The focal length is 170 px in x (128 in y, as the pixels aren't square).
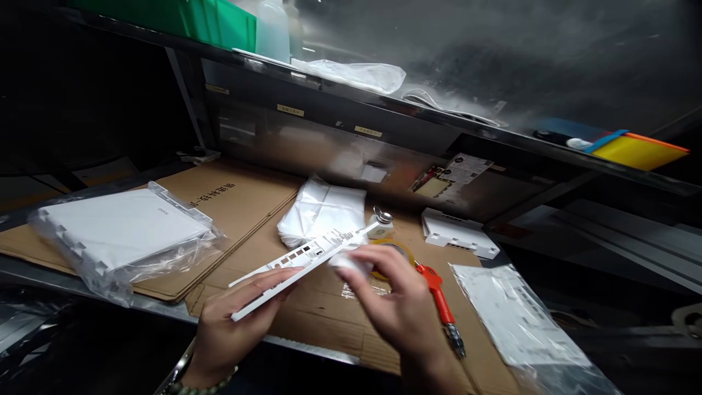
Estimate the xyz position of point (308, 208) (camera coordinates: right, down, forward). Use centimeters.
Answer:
(-10.9, 3.5, 47.2)

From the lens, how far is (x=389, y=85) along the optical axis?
12.96 inches

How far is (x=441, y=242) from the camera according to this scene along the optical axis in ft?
1.740

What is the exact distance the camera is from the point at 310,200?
49.9 centimetres

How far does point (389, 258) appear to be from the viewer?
0.175 m

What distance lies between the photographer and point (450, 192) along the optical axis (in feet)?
1.889

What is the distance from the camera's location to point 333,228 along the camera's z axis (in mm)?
415

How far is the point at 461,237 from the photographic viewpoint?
1.758 feet

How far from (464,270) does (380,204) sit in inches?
13.61

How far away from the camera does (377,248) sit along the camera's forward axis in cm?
19.6

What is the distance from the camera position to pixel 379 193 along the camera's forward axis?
62.4cm

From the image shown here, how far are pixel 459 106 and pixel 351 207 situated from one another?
0.425 metres

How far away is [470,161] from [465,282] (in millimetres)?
420

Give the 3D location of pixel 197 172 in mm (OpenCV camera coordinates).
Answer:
(-477, -112, 541)

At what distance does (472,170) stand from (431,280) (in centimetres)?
40.2

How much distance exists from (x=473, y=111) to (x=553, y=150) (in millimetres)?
194

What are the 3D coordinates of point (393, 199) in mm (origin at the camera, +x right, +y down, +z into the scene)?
(167, 2, 628)

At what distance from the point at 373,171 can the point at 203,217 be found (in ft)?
1.506
